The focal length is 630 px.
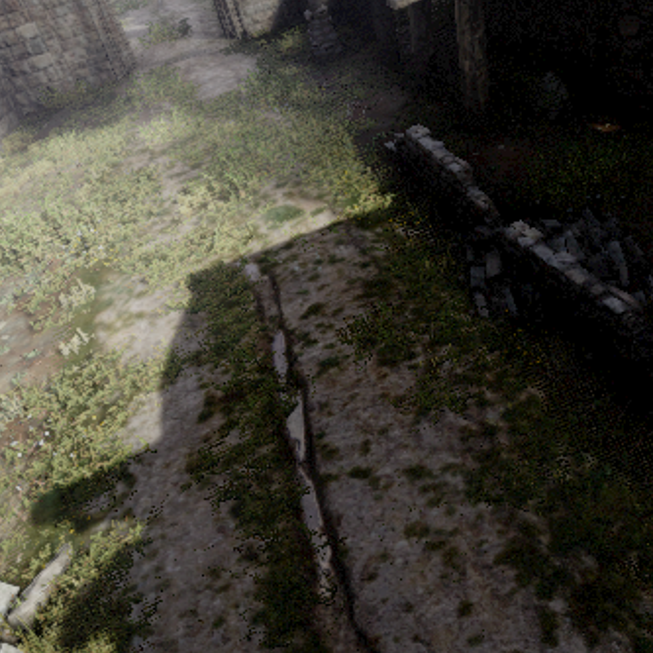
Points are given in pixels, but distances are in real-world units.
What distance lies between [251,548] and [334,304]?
9.64 ft

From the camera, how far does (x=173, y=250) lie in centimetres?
923

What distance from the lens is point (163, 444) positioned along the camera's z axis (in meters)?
6.22

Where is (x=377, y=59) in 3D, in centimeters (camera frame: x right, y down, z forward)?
(121, -640, 1419)

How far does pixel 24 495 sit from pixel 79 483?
2.14ft

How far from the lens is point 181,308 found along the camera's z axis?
794 centimetres

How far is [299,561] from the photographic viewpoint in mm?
4970

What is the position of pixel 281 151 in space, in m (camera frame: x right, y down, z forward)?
(-0.79, -3.11, 10.68)

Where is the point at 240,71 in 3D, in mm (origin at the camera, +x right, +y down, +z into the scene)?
(-2252, -6680, 15539)

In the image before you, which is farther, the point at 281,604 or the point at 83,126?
the point at 83,126

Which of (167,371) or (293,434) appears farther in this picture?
(167,371)

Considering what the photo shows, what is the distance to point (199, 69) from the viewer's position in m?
16.8

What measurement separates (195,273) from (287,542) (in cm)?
443

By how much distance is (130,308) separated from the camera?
326 inches

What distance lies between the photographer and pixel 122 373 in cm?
719

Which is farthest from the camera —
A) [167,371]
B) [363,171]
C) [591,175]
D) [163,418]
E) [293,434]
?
[363,171]

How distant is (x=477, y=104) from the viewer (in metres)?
9.70

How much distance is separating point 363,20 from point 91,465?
43.2 ft

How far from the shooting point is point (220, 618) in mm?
4765

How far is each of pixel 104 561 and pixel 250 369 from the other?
87.8 inches

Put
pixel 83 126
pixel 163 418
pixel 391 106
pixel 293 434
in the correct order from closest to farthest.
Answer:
1. pixel 293 434
2. pixel 163 418
3. pixel 391 106
4. pixel 83 126

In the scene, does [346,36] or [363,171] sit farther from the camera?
[346,36]

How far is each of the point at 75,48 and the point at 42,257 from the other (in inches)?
421
